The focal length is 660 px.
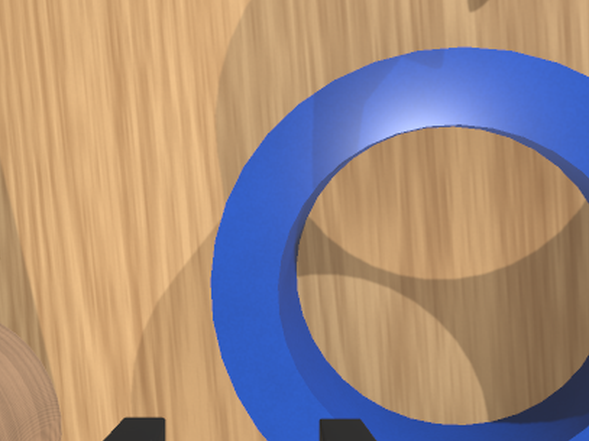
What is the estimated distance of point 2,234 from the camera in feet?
0.63

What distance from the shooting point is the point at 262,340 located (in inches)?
6.09

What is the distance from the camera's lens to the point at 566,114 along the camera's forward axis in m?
0.14

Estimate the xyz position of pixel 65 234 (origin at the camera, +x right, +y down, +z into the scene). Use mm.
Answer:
(-66, 4, 187)

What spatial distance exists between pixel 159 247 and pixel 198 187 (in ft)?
0.07

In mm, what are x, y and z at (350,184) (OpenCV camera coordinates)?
(14, -9, 171)

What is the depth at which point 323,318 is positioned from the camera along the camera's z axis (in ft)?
0.58

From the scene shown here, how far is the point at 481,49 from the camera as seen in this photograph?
0.14 metres

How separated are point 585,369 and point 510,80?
73 millimetres

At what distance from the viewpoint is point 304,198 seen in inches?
5.87

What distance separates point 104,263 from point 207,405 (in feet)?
0.16

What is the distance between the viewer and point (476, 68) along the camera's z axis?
0.457ft

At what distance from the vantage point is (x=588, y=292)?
0.16 m

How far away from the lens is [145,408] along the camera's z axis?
0.620ft

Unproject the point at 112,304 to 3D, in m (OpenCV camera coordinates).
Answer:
(-0.052, 0.024, 0.187)
